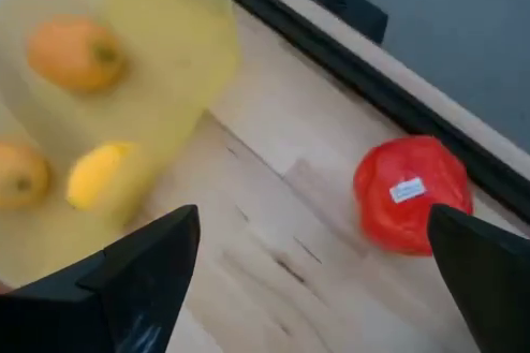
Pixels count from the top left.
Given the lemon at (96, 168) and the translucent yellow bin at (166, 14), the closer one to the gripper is the lemon.
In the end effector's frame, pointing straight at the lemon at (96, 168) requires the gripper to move down.
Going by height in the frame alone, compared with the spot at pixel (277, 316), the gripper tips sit higher.
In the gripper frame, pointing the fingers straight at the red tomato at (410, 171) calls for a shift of 7 cm to the right and 3 cm down.
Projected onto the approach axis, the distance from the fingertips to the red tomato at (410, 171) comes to 11 cm.
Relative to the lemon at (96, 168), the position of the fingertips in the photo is lower.
